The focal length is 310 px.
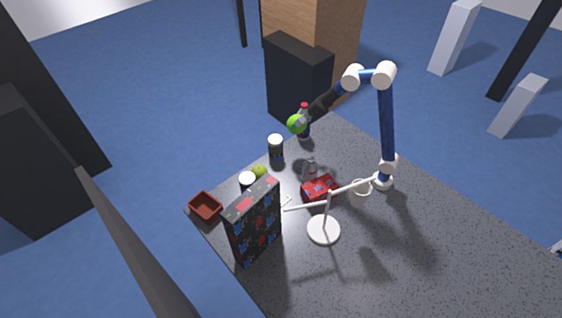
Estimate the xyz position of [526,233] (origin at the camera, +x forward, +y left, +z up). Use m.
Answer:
(2.131, -1.648, -0.501)

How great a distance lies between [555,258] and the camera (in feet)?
3.482

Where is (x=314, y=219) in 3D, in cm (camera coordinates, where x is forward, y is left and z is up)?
(115.7, -12.2, -22.6)

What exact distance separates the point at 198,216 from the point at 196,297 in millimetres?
982

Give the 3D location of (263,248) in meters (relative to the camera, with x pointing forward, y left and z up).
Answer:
(1.077, 0.062, -0.313)

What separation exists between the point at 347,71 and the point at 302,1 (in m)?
1.428

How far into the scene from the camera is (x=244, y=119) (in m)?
2.937

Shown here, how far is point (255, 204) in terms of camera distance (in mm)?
852

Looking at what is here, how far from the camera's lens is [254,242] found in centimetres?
98.5

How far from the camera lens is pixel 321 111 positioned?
43.55 inches

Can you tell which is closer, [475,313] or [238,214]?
[238,214]

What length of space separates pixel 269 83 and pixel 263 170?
62.43 inches

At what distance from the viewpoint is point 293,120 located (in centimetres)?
123.3

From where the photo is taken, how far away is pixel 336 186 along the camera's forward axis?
1192mm

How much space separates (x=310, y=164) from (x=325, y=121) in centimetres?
40.8

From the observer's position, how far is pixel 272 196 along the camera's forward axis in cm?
91.2

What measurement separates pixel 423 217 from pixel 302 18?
5.449 ft

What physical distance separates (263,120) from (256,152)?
399 mm

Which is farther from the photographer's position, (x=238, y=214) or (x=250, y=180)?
(x=250, y=180)

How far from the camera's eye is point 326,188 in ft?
3.898
